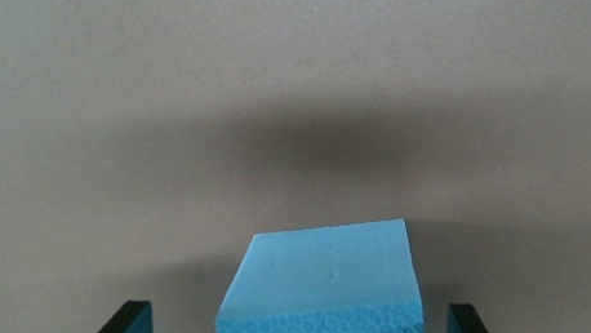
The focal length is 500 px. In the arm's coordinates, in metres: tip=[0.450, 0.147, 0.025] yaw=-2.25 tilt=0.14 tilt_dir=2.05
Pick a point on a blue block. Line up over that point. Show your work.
Blue block: pixel (327, 332)
Where the gripper would land: (301, 313)
Gap right in the image ≈ 0.011 m
Gap up in the image ≈ 0.017 m, ignoring height (the point only appears below the landing spot because of the viewpoint)
Image right, in the arm's axes = (cos(yaw), sin(yaw)) = (cos(-2.25), sin(-2.25)) = (-0.628, -0.778)
Image up, in the arm's axes = (-sin(yaw), cos(yaw)) = (0.778, -0.628)
Move = gap right · image right + gap up · image up = 0.011 · (-0.628, -0.778) + 0.017 · (0.778, -0.628) = (0.006, -0.019) m
New position = tip + move = (0.450, 0.147) + (0.006, -0.019) = (0.456, 0.128) m
Distance to move = √(0.006² + (-0.019)²) = 0.01992 m
Lined up before the move (within 0.02 m)? 0.01992 < 0.02, so yes
